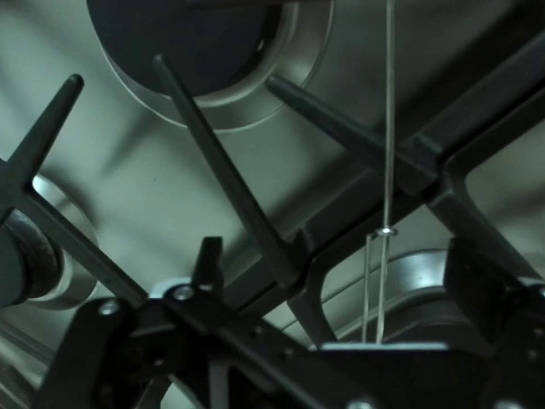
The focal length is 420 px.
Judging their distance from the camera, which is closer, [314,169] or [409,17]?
[409,17]

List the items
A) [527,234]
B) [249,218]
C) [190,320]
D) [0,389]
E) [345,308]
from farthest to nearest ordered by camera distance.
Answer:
[0,389] → [345,308] → [527,234] → [249,218] → [190,320]

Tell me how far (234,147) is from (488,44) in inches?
5.48

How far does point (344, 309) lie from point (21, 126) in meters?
0.248

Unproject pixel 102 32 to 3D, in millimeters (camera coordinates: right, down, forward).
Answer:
(-78, -79, 189)

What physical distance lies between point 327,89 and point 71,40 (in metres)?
0.158

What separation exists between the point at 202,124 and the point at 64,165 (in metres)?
0.167

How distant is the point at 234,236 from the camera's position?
27.5 centimetres

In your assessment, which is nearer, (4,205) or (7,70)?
(4,205)

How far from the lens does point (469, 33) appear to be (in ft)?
0.659

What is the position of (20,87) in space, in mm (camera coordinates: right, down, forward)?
(-166, -77, 267)

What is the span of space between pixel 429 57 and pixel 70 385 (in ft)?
0.668

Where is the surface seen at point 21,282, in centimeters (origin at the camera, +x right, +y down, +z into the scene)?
(-16.7, 5.2, 27.0)

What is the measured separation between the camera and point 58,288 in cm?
30.2

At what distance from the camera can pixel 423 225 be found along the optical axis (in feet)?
0.772

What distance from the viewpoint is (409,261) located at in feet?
0.803

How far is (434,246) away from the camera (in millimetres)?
241

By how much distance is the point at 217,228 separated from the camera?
0.903 ft

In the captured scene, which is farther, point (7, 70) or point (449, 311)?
point (7, 70)

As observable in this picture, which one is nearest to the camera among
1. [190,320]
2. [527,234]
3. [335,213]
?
[190,320]

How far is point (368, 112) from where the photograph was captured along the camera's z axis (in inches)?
8.85

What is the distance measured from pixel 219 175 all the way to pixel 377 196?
2.68 inches

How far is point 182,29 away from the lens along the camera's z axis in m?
0.183
